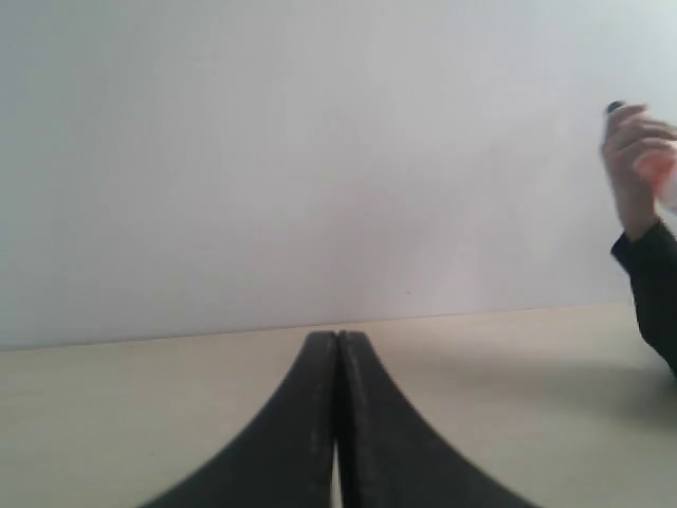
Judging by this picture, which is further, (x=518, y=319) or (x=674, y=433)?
(x=518, y=319)

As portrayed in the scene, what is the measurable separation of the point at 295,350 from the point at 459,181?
1.176 feet

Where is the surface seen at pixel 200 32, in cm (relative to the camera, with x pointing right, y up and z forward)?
(-15.4, 22.5, 59.5)

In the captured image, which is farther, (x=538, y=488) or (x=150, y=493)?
(x=538, y=488)

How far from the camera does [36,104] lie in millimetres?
554

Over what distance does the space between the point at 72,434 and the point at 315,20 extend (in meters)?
0.519

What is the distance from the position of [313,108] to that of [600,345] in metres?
0.580

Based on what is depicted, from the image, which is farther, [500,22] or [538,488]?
[500,22]

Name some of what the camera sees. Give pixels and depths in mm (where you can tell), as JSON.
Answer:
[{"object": "pinkish bottle", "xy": [666, 178]}, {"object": "black cap", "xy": [614, 106]}, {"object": "black sleeve", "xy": [656, 287], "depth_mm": 559}]

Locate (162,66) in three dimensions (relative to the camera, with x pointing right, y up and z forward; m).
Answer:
(-0.196, 0.185, 0.590)

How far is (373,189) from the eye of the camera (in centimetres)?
75.0

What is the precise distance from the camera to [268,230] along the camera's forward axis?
0.703 meters

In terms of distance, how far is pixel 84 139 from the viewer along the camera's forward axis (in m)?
0.581

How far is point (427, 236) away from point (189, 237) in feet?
1.192

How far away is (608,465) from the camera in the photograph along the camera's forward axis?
0.530 m

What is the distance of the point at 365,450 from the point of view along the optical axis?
0.072 meters

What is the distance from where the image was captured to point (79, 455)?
457 mm

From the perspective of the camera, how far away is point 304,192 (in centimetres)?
70.6
